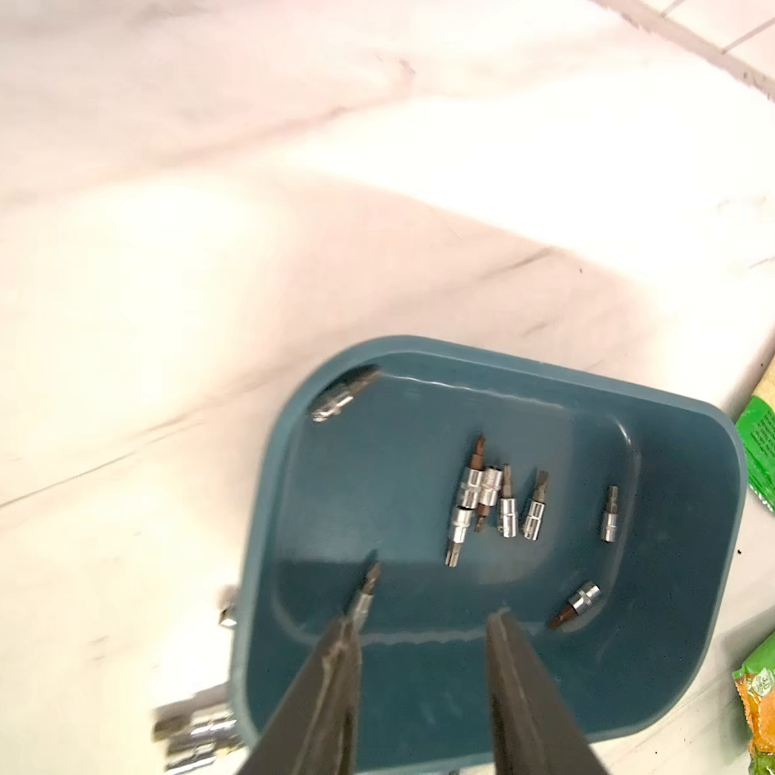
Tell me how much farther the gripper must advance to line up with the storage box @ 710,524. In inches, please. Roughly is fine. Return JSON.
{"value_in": 4}
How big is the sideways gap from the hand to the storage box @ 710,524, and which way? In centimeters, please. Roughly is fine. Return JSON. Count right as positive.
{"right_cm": 17}
